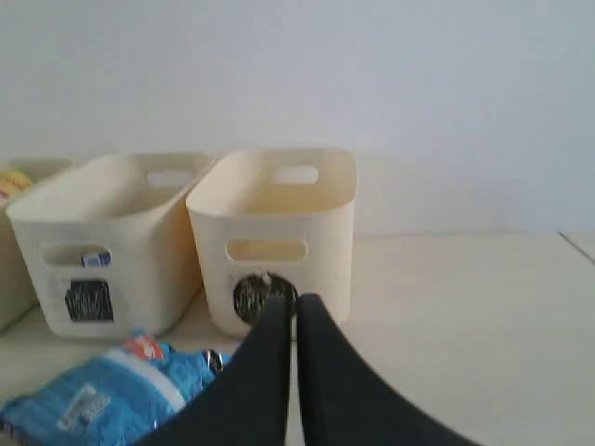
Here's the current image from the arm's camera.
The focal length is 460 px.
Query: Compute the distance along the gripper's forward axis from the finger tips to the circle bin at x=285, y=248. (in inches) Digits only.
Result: 14
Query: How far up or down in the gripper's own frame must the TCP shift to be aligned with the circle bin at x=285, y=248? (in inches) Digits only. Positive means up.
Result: -6
